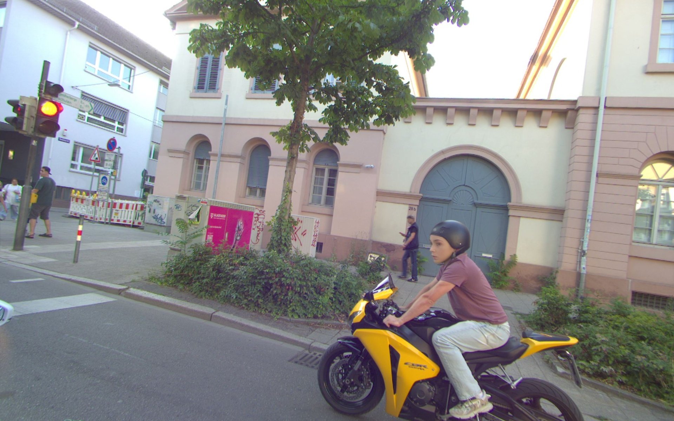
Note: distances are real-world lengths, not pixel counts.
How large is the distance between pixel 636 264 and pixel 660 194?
75.9 inches

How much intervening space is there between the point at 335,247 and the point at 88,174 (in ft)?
65.7

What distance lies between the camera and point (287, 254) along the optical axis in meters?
5.89

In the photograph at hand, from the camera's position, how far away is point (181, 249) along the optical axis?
6581mm

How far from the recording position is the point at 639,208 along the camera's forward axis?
31.3 ft

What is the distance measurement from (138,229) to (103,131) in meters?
12.9

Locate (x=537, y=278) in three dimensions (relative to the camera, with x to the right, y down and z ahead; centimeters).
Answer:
(577, 163, 1006)

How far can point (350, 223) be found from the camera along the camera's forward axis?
11535mm

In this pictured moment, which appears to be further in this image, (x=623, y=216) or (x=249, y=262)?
(x=623, y=216)

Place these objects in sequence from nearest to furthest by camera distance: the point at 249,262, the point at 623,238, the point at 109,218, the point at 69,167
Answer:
the point at 249,262 < the point at 623,238 < the point at 109,218 < the point at 69,167

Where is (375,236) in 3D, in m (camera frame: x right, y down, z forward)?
(1.24, 0.55, 11.67)

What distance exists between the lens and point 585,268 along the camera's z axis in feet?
30.5

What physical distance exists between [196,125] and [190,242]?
9071 millimetres

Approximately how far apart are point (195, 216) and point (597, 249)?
400 inches

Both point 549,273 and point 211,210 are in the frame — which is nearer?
point 211,210

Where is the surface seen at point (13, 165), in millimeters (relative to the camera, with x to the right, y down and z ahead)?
(-19495, -3135, 20788)

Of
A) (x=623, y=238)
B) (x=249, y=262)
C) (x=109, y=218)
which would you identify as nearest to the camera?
(x=249, y=262)

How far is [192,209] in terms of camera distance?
693 cm

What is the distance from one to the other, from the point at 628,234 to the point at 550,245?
5.86 feet

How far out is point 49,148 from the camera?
798 inches

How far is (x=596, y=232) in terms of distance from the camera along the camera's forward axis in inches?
369

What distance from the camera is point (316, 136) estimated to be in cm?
623

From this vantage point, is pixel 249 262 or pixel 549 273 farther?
pixel 549 273
